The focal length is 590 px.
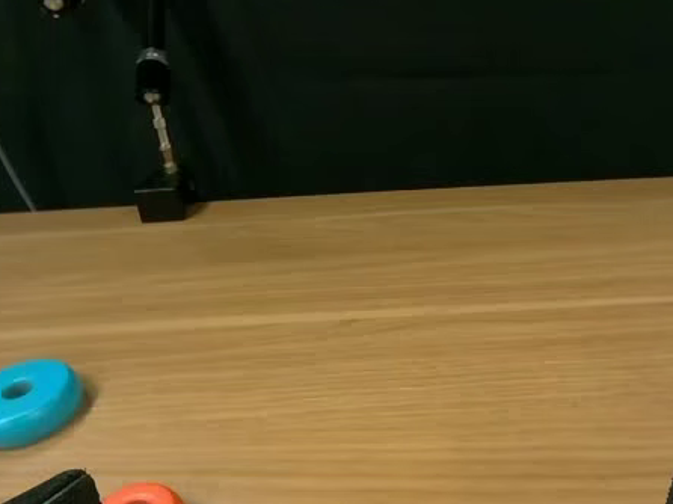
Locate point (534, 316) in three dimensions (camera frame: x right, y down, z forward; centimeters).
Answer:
(13.8, 4.5, 39.7)

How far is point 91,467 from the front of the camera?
0.32 m

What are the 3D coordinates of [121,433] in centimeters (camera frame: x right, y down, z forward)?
(-12.2, 10.4, 33.6)

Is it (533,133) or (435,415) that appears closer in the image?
(435,415)

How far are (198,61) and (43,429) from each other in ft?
1.62

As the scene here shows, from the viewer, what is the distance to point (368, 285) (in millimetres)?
455

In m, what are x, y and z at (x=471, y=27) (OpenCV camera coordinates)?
(0.150, -0.247, 0.653)

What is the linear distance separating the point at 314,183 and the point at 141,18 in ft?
0.87

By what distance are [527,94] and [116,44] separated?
1.529 feet

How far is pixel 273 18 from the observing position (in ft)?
2.22

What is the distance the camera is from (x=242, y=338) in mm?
409

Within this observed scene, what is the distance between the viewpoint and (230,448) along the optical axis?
31.5 centimetres

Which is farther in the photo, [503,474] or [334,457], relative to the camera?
[334,457]

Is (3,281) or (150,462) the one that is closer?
(150,462)

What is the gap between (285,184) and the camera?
76.4 centimetres

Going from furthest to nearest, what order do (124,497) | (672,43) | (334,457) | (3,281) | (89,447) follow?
(672,43) > (3,281) > (89,447) > (334,457) > (124,497)

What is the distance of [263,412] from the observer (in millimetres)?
339

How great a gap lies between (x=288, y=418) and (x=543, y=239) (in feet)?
0.94

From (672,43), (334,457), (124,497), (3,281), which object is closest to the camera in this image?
(124,497)

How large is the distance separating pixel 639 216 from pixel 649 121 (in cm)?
20.7

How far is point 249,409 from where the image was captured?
343 mm

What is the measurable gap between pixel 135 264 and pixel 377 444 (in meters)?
0.31

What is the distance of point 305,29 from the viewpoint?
679 millimetres
